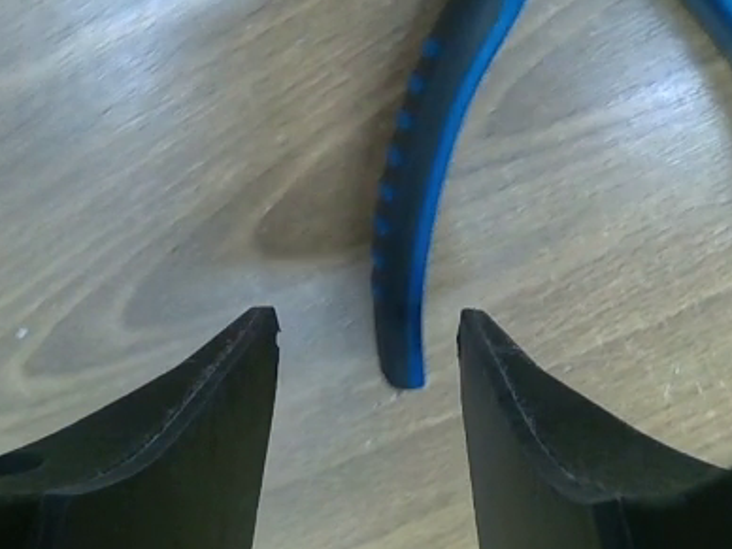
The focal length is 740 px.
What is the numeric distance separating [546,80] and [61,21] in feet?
0.328

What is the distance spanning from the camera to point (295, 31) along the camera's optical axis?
5.85 inches

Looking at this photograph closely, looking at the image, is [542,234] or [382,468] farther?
[382,468]

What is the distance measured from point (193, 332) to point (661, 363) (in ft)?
0.386

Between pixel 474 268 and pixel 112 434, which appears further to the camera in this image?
pixel 474 268

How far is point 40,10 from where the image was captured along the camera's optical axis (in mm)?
144

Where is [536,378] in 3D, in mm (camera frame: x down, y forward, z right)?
(14, 103, 24)

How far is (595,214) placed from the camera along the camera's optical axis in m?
0.170

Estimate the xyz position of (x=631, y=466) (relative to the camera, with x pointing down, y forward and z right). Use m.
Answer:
(0.019, 0.072, 0.026)

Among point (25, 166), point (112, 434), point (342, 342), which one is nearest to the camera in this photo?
point (112, 434)

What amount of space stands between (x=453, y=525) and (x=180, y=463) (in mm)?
141

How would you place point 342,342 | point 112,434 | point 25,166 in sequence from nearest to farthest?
point 112,434
point 25,166
point 342,342

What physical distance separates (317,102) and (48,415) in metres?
0.101

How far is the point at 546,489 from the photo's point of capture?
6.5 cm

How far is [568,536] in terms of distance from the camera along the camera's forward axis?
0.055 m

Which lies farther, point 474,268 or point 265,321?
point 474,268

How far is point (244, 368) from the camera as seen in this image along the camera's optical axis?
113 millimetres

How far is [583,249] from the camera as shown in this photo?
6.83 inches

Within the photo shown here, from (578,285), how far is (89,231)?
113mm

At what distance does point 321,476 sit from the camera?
0.643ft

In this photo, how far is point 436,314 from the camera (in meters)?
0.178

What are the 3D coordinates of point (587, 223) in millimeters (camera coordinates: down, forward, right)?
(-12, 171, 52)
